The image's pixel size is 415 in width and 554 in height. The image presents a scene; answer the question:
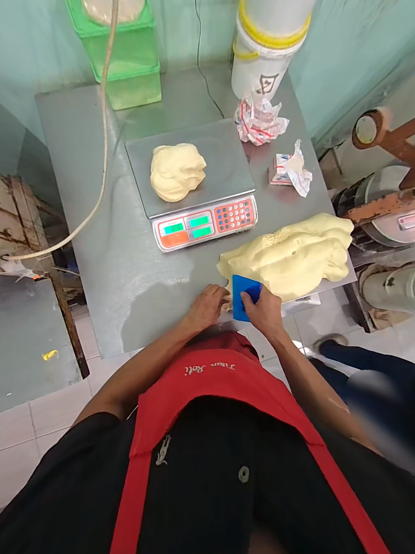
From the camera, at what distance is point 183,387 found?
0.959 feet

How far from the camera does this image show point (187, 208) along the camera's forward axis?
0.54 meters

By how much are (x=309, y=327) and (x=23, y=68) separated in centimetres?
192.6

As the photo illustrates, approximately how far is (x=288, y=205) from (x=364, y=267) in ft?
3.59

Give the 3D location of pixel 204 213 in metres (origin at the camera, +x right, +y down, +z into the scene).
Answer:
(-0.010, -0.188, 0.558)

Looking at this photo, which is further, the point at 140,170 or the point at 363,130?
the point at 363,130

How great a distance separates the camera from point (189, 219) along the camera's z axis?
1.827 feet

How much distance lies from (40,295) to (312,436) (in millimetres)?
803

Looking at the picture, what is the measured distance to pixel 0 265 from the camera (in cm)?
46.4

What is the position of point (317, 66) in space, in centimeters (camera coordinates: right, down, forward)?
(49.8, -95.2, 85.3)

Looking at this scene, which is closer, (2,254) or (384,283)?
(2,254)

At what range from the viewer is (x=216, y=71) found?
2.147 feet

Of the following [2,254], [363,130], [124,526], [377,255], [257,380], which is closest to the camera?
[124,526]

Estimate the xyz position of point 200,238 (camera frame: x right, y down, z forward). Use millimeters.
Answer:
(-21, -120, 594)

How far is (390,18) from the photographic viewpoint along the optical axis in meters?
0.72

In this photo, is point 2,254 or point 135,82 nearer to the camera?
point 2,254

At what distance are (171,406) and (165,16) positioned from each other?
972 millimetres

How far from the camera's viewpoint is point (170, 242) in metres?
0.57

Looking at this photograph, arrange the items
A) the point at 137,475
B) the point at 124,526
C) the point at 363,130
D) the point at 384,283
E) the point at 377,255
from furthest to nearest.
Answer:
the point at 384,283
the point at 377,255
the point at 363,130
the point at 137,475
the point at 124,526

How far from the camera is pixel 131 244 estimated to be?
2.070 ft

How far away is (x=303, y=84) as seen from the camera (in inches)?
35.84

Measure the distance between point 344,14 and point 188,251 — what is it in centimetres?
99.0

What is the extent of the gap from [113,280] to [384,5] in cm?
135.1
